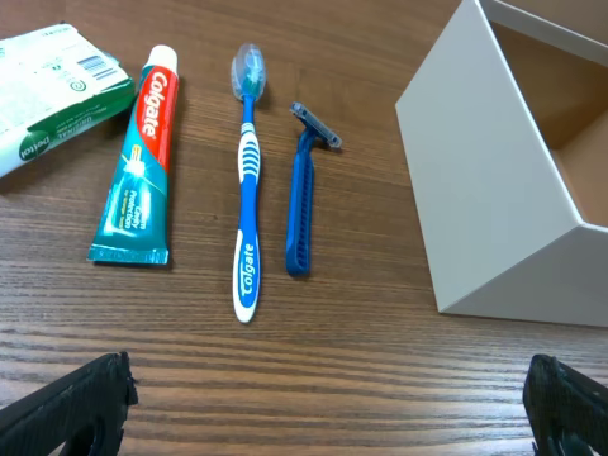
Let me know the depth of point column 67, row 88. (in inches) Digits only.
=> 8.3
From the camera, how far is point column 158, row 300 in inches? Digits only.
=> 7.7
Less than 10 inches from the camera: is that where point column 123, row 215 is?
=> yes
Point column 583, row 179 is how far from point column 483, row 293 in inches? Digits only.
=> 8.5
